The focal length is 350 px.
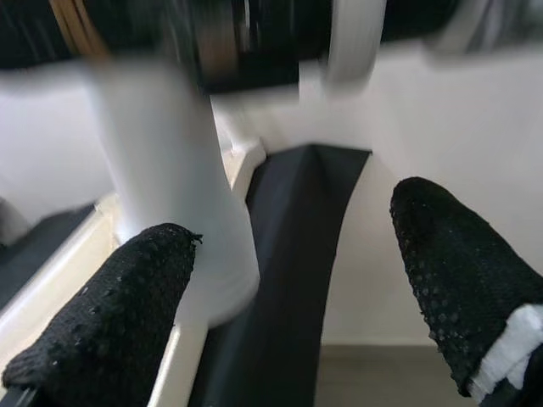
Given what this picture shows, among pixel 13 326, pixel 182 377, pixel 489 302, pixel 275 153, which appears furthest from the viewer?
pixel 275 153

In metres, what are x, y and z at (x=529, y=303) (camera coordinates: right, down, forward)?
(0.041, 0.016, 0.055)

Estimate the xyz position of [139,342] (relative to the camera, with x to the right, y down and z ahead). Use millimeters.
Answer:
(-26, 27, 65)

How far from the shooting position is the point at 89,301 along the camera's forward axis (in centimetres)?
6.3

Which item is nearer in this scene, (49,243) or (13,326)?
(13,326)

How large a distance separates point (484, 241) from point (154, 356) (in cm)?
7.1

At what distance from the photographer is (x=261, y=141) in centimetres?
64.5

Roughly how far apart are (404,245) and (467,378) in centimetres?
3.3

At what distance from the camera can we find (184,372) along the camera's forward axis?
0.29 meters

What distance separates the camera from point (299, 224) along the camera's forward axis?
466mm

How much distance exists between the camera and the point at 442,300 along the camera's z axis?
2.78 inches

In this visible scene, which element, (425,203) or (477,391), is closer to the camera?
(477,391)

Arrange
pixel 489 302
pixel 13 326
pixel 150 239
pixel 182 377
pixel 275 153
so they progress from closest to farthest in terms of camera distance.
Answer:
pixel 489 302, pixel 150 239, pixel 182 377, pixel 13 326, pixel 275 153

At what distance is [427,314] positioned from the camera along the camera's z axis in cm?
7.6

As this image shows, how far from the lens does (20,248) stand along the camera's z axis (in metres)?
0.85

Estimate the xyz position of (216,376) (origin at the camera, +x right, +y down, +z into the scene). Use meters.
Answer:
(-0.050, 0.149, 0.294)

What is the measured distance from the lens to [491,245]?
0.07m

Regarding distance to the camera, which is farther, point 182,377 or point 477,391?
point 182,377

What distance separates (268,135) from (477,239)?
0.59 meters

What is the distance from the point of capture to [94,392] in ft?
0.18

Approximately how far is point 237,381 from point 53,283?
1.340 ft

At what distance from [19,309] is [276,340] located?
411mm
